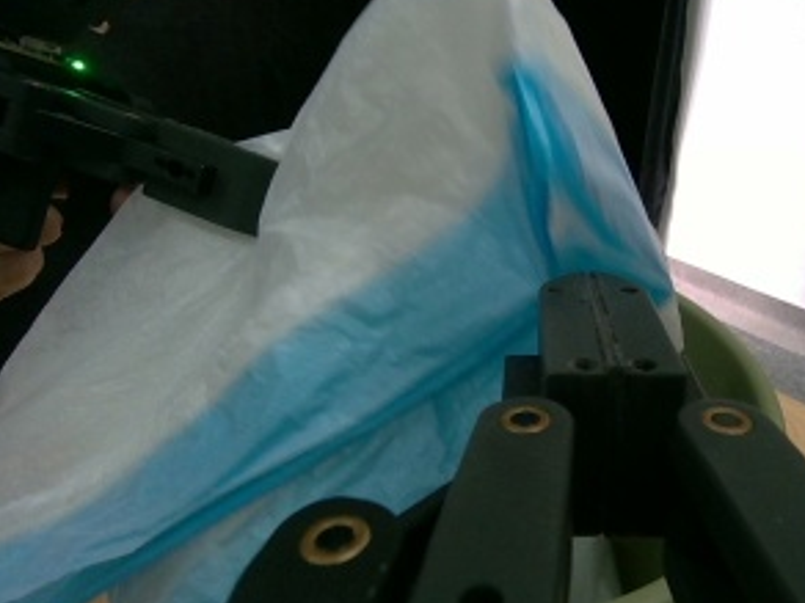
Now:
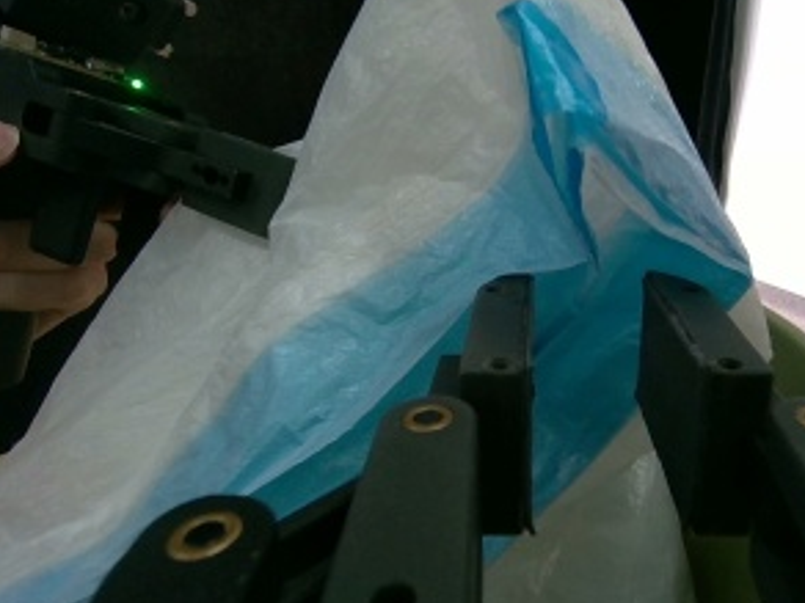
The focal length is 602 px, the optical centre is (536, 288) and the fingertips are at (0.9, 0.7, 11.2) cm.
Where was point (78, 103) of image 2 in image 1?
[36, 94]
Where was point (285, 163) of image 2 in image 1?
[256, 162]
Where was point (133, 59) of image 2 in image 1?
[71, 38]
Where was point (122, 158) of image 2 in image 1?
[81, 148]
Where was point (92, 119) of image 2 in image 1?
[51, 111]
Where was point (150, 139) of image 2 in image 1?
[110, 130]
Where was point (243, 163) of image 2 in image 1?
[207, 157]
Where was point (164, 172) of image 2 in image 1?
[125, 163]
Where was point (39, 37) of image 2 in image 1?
out of view
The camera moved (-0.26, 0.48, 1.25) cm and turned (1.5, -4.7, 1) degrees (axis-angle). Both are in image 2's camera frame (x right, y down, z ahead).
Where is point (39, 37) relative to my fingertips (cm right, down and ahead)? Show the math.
In image 1: out of view, so can't triangulate
Depth ~ 18.4 cm
Right of the camera ~ -15.3 cm
Down from the camera ~ -7.8 cm
From the fingertips = (right, down, depth) - fingertips = (-15.3, -7.8, 18.4) - (0.9, 0.7, 11.2) = (-16.2, -8.5, 7.2) cm
Between the fingers? no
